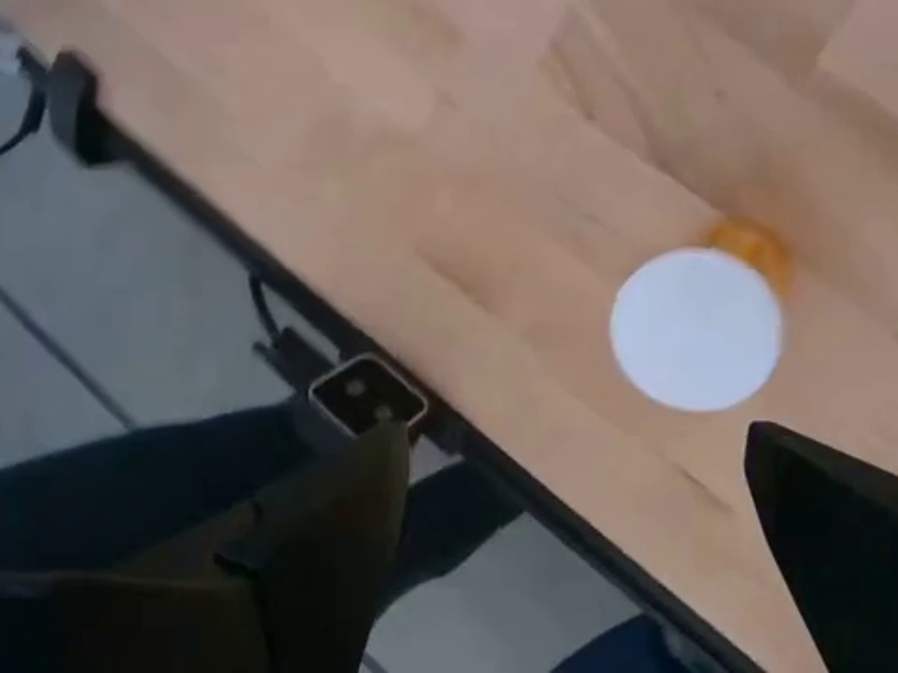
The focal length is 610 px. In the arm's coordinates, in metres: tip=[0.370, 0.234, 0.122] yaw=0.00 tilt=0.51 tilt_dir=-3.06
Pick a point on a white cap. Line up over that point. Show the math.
White cap: pixel (695, 316)
Where the gripper would land: (683, 330)
Error right in the image ≈ 0.003 m
Error up in the image ≈ 0.004 m
Image right, in the arm's axes = (cos(yaw), sin(yaw)) = (cos(0.00), sin(0.00)) = (1.000, 0.000)
Image up, in the arm's axes = (-sin(yaw), cos(yaw)) = (0.000, 1.000)
Move = error right × image right + error up × image up = 0.003 × (1.000, 0.000) + 0.004 × (0.000, 1.000) = (0.003, 0.004) m
Goal = tip + move = (0.370, 0.234) + (0.003, 0.004) = (0.373, 0.238) m
Distance to move = √(0.003² + 0.004²) = 0.005 m
Lined up before moving (within 0.02 m)? 0.005 < 0.02, so yes
